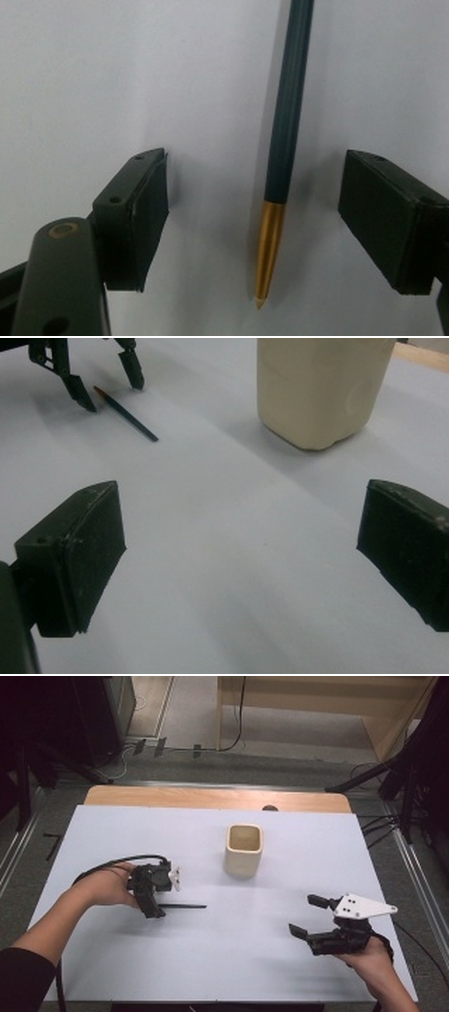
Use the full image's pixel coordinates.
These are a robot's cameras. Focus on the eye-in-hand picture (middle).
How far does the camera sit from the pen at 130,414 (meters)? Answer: 0.32 m.
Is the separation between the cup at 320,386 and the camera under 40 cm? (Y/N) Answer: Y.
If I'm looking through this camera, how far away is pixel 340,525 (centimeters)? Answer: 20 cm.
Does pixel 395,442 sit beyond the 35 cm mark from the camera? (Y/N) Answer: N.
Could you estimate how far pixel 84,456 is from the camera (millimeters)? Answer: 280 mm.
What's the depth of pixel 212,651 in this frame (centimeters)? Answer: 16 cm.
